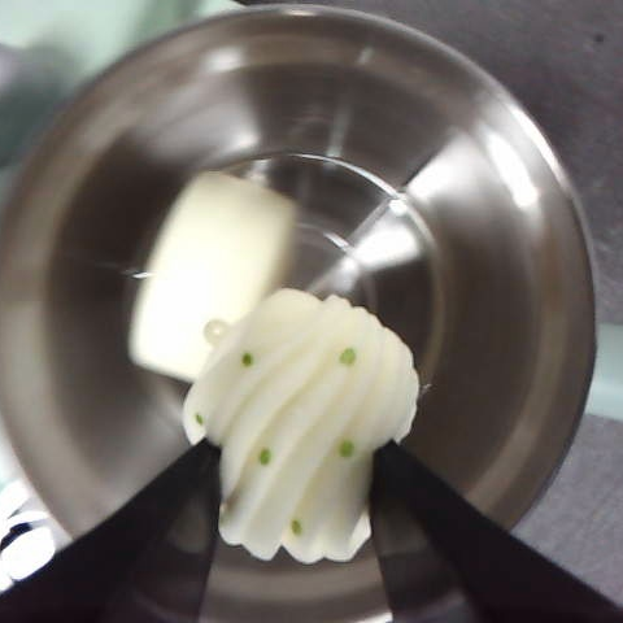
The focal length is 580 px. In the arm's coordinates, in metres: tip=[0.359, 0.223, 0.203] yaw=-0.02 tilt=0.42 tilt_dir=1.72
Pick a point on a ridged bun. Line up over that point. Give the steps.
Ridged bun: at (301, 443)
Spot straight below the gripper: (296, 450)
Offset right in the picture ≈ 0.002 m
Offset up in the picture ≈ 0.005 m
Picture right, in the arm's axes = (cos(yaw), sin(yaw)) = (cos(-0.02), sin(-0.02)) = (1.000, -0.020)
Picture up, in the arm's axes = (-sin(yaw), cos(yaw)) = (0.020, 1.000)
Move = offset right * picture right + offset up * picture up = 0.002 * (1.000, -0.020) + 0.005 * (0.020, 1.000) = (0.002, 0.005) m
Goal = tip + move = (0.359, 0.223) + (0.002, 0.005) = (0.361, 0.228) m
Distance to move = sqrt(0.002^2 + 0.005^2) = 0.005 m
Lined up before moving (within 0.02 m)? 0.005 < 0.02, so yes
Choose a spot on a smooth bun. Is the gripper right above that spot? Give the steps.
Smooth bun: at (210, 273)
Spot straight below the gripper: (296, 450)
Offset right in the picture ≈ -0.027 m
Offset up in the picture ≈ 0.041 m
Picture right, in the arm's axes = (cos(yaw), sin(yaw)) = (cos(-0.02), sin(-0.02)) = (1.000, -0.020)
Picture up, in the arm's axes = (-sin(yaw), cos(yaw)) = (0.020, 1.000)
Move = offset right * picture right + offset up * picture up = -0.027 * (1.000, -0.020) + 0.041 * (0.020, 1.000) = (-0.026, 0.042) m
Goal = tip + move = (0.359, 0.223) + (-0.026, 0.042) = (0.333, 0.265) m
Distance to move = sqrt((-0.026)^2 + 0.042^2) = 0.049 m
Lined up (within 0.02 m)? 0.049 >= 0.02, so no
